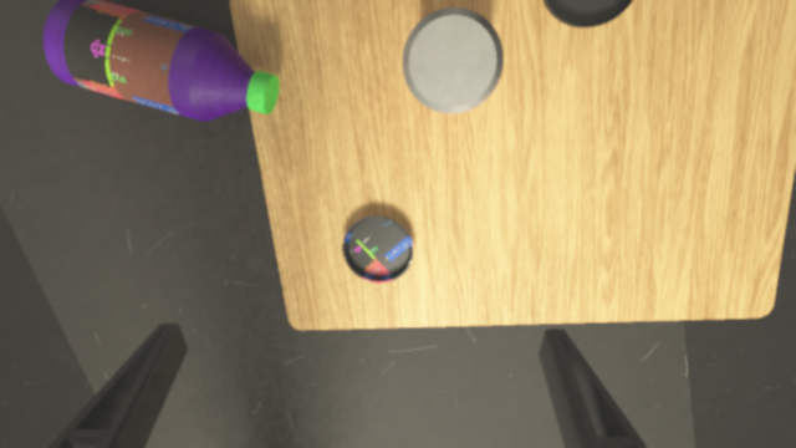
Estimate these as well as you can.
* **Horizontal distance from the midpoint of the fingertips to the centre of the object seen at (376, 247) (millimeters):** 99
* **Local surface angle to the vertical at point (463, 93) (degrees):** 90
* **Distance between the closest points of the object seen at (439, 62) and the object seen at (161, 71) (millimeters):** 106
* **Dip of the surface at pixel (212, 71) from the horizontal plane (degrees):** 38
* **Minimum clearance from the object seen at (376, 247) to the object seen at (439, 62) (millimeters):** 108
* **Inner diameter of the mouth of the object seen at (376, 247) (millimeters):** 60
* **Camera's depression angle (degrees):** 70
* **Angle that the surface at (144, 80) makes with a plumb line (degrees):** 74
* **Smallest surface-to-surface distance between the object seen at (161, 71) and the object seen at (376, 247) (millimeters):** 112
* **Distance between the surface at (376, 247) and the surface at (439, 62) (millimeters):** 211
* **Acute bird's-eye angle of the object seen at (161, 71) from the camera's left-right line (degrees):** 15
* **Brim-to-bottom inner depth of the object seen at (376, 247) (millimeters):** 8
